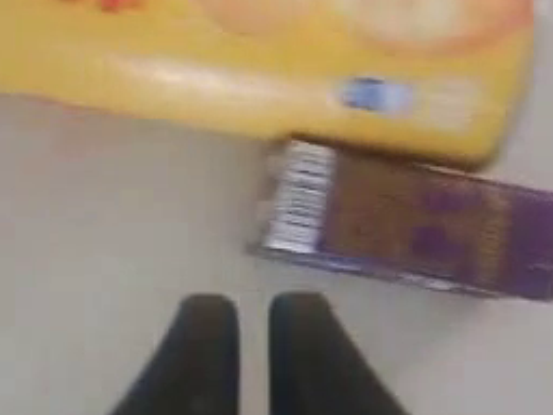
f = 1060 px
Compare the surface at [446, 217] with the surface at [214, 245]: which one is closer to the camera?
surface at [446, 217]

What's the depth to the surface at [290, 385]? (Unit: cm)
10.4

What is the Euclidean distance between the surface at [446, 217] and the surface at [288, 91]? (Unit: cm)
5.8

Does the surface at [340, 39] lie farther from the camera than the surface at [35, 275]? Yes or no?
No

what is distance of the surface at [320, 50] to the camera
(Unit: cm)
28.5

